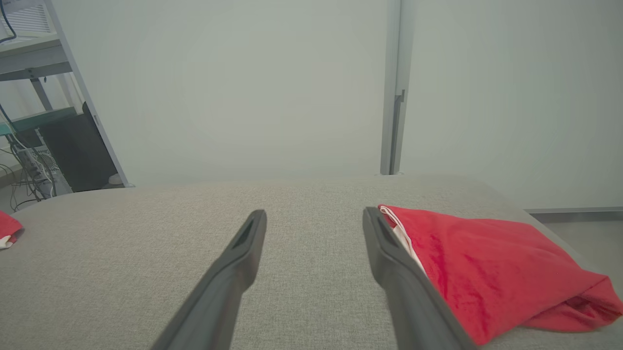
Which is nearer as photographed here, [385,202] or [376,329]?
[376,329]

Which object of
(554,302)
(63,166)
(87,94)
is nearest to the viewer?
(554,302)

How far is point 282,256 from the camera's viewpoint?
29.4 cm

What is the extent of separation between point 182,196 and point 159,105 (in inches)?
18.04

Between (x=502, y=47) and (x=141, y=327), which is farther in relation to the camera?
(x=502, y=47)

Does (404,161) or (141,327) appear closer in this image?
(141,327)

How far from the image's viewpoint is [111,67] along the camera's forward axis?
0.70 metres

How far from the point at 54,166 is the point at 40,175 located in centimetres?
7.8

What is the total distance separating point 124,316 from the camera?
241mm

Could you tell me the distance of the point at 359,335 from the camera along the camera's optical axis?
0.696 feet

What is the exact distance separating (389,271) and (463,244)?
0.23 meters

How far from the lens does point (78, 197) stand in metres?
0.54

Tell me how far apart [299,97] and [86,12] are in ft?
2.11

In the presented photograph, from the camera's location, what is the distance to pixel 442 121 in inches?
28.92

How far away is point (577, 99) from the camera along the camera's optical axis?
0.68 metres

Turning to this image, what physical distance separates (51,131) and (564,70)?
2.03 metres

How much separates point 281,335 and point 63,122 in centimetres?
171.8

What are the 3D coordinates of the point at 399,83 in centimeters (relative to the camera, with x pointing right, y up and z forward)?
(25.6, 32.4, 69.1)

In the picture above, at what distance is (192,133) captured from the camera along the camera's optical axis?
0.79 meters

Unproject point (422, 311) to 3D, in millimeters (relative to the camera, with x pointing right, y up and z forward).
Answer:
(29, -31, 62)

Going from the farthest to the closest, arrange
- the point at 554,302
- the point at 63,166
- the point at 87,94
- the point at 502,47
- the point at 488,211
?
the point at 63,166 > the point at 87,94 > the point at 502,47 > the point at 488,211 > the point at 554,302

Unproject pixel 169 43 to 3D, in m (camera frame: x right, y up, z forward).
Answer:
(-0.405, 0.431, 0.668)

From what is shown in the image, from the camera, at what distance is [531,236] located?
0.28 m
